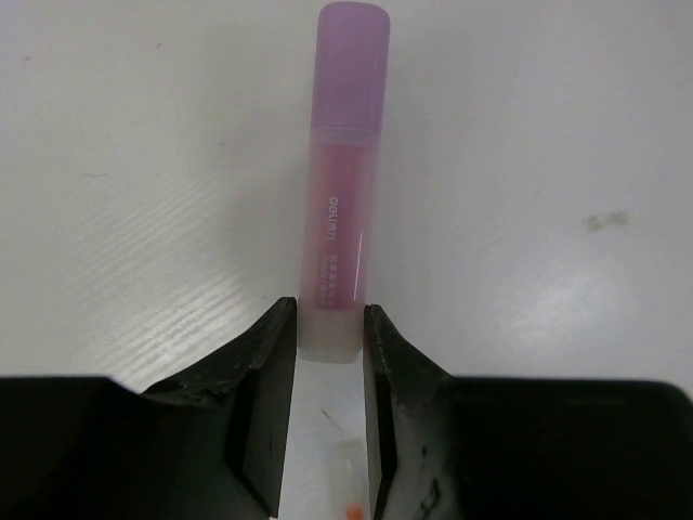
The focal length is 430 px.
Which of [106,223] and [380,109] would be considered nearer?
[380,109]

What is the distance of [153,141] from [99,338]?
0.302 ft

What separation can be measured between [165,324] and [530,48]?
0.22m

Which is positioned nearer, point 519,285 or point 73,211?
point 73,211

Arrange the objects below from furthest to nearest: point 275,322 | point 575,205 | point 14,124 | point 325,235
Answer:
point 575,205 → point 14,124 → point 325,235 → point 275,322

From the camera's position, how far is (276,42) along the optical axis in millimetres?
189

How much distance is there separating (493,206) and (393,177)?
0.172 ft

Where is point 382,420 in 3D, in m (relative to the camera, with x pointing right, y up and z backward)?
(0.006, -0.025, -0.068)

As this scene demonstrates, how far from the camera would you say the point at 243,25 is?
0.19 m

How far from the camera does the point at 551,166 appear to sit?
212 mm

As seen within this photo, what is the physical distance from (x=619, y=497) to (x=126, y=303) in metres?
0.20

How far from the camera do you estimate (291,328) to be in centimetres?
12.9

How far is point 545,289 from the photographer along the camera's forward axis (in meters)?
0.22

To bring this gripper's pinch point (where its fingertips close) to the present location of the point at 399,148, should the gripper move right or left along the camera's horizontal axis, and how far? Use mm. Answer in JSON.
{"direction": "right", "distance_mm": 31}

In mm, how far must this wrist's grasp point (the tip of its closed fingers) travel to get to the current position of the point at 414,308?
72

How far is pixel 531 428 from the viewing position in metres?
0.03

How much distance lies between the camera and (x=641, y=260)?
0.23m

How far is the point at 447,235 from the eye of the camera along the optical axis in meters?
0.21

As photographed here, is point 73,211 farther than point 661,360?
No

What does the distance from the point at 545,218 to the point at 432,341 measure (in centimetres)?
8.5

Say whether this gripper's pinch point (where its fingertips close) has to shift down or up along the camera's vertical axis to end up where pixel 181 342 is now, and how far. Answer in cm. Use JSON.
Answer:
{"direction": "down", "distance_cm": 2.0}

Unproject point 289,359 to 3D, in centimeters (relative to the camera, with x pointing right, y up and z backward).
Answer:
(-1.7, -2.8, -12.6)

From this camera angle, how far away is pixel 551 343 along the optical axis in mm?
222

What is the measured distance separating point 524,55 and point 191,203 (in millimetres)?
174

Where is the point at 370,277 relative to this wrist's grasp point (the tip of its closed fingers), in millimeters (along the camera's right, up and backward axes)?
(18, 10, -56)

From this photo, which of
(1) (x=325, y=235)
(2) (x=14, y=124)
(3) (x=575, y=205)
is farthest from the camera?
(3) (x=575, y=205)

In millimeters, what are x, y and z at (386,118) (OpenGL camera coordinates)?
(18, 68, -199)
